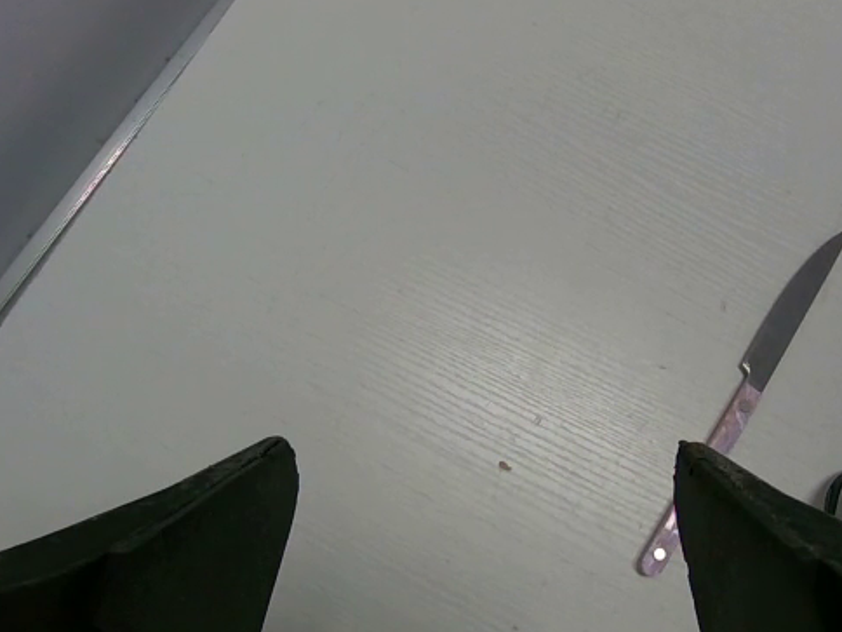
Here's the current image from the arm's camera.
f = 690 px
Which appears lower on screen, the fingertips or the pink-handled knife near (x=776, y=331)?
The fingertips
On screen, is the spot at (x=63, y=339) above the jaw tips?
Yes
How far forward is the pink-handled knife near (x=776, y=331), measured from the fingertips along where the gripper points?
7.2 in
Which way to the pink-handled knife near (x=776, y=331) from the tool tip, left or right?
Right
